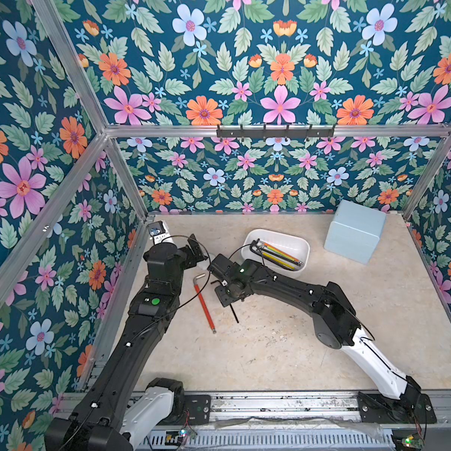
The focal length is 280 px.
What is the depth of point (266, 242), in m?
1.120
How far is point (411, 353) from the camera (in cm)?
85.5
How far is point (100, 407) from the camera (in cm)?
40.6
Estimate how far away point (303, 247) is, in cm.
105.3
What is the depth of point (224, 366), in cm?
83.1
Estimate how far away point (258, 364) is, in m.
0.832
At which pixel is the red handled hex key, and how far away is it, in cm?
(196, 286), 99.4 cm
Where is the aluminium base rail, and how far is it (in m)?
(367, 413), 0.741 m
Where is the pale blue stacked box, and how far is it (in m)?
(356, 232), 0.949 m
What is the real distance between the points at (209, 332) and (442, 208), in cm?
95.8
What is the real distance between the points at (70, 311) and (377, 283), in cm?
102.1
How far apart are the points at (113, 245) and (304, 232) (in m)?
0.759
